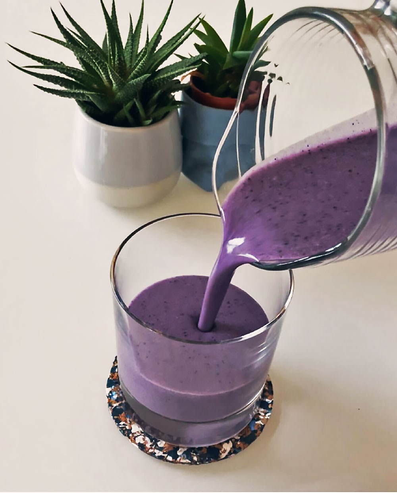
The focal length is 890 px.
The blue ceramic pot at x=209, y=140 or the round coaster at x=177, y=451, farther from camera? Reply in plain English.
Looks like the blue ceramic pot.
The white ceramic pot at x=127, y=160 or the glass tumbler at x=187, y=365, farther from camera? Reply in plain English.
Looks like the white ceramic pot.
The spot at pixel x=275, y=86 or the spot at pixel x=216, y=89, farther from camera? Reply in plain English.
Looks like the spot at pixel x=216, y=89.
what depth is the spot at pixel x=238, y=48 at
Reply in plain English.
Maybe 60.4 cm.
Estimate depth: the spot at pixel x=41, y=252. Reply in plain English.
The spot at pixel x=41, y=252 sits about 58.2 cm away.
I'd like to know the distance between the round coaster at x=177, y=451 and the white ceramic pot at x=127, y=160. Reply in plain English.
Straight line: 19.8 cm.
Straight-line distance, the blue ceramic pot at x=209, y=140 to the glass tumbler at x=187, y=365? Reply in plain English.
It comes to 20.5 cm.
